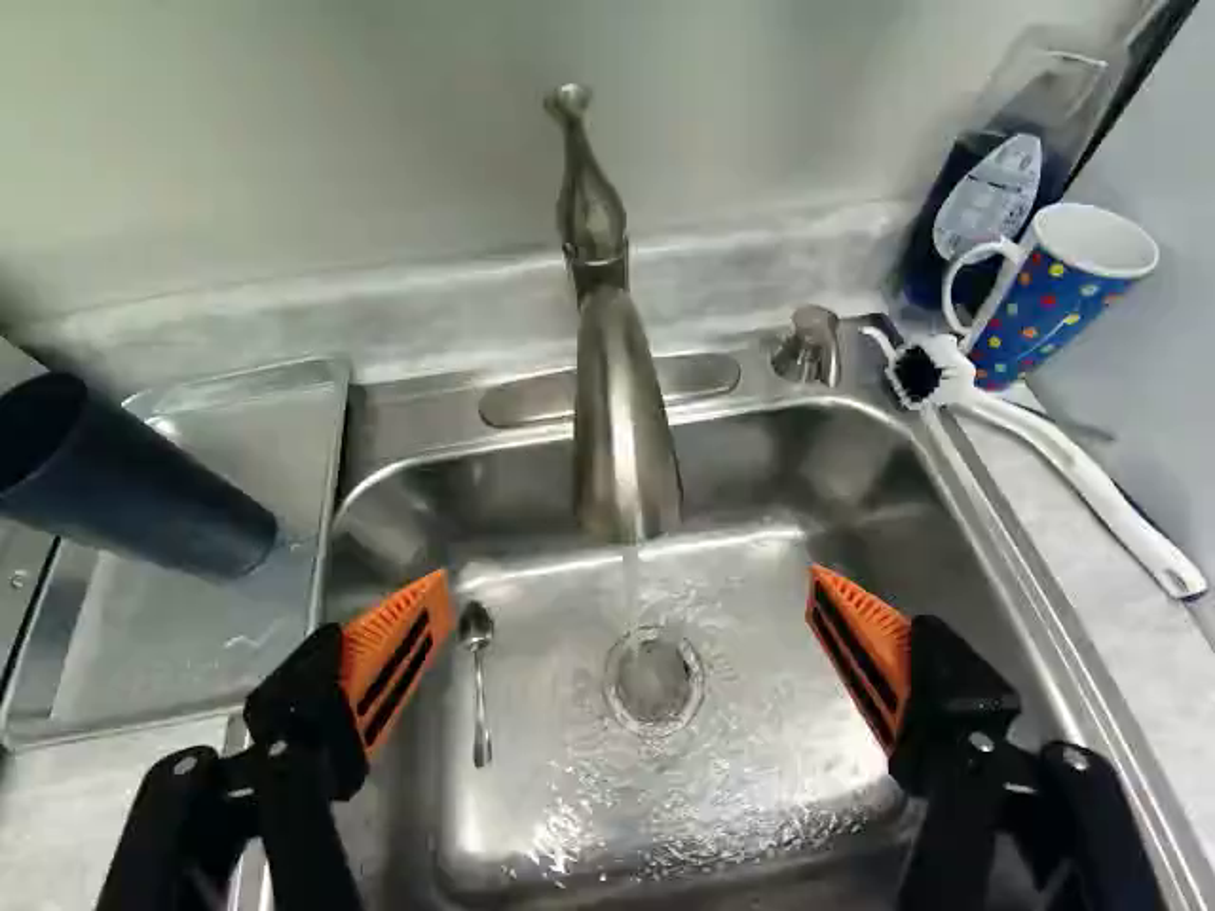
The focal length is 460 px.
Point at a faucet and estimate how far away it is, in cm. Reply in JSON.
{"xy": [619, 420], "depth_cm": 19.4}
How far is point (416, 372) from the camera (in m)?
0.481
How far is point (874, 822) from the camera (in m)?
0.443
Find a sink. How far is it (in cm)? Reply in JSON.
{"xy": [532, 750], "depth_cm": 49.1}
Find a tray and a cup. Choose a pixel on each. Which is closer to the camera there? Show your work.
Tray: pixel (154, 644), depth ≈ 34.3 cm
Cup: pixel (143, 483), depth ≈ 27.7 cm
Depths: 27.7 < 34.3
Closer: cup
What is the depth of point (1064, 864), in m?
0.089
